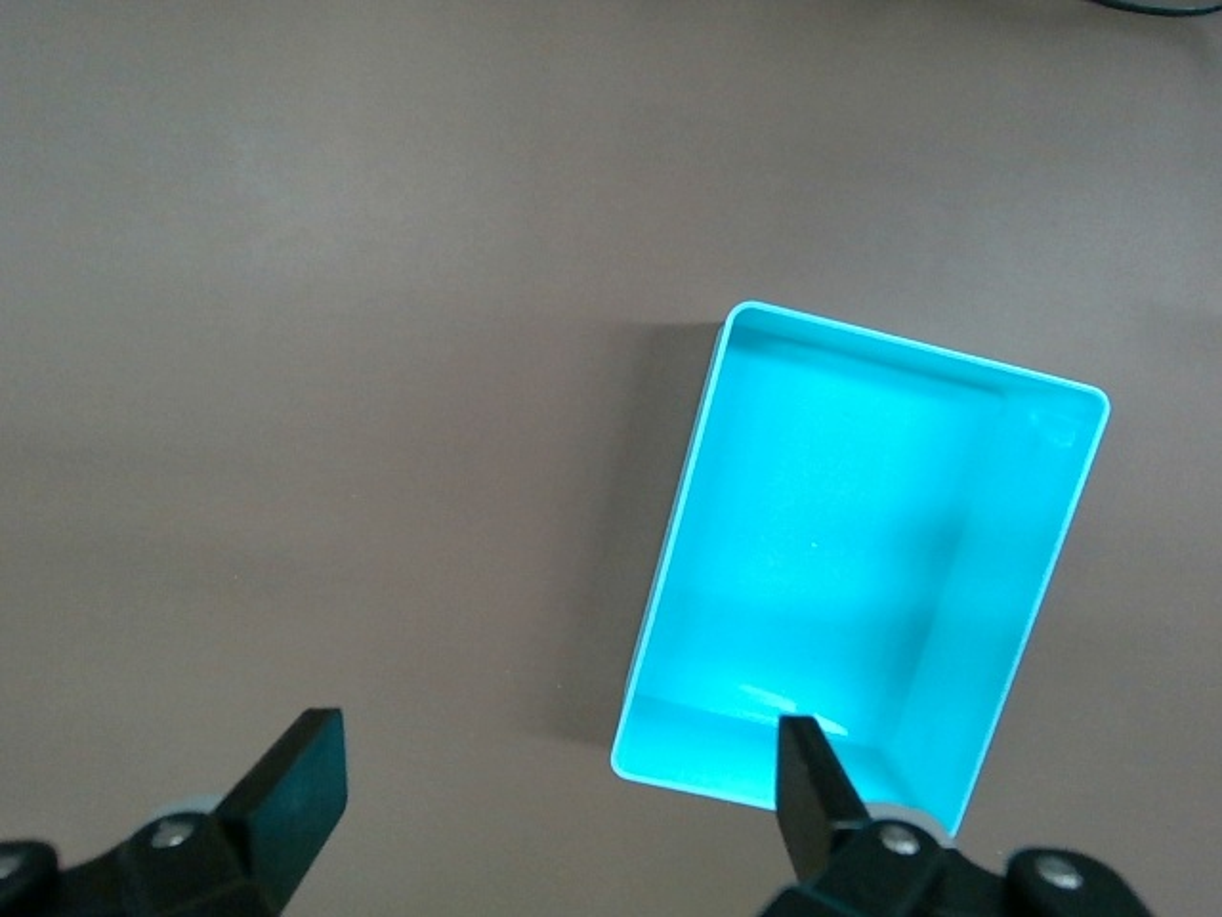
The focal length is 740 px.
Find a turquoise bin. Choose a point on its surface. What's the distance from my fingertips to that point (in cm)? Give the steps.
Where the fingertips would meet: at (566, 730), depth: about 16.4 cm
Turquoise bin: at (881, 488), depth: about 55.8 cm
Ahead = object depth - fingertip depth = 55.8 - 16.4 = 39.4 cm
Right of the fingertips: about 21.2 cm
Down from the fingertips: about -4.0 cm
Total distance = sqrt(ahead^2 + right^2 + down^2) = sqrt(39.4^2 + 21.2^2 + (-4.0)^2) = 44.9 cm
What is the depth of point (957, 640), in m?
0.53
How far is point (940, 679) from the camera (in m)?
0.55
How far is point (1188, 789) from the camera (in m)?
0.60
